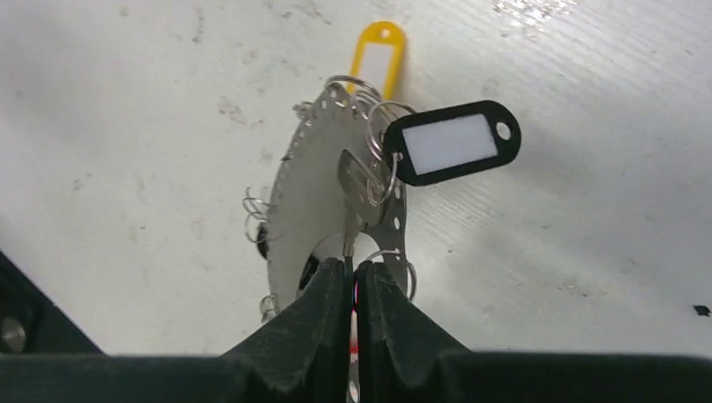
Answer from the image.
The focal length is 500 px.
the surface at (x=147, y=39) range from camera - 30.9 cm
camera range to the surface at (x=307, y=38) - 26.1 cm
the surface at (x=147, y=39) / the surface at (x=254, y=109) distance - 8.9 cm
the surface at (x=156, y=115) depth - 31.6 cm
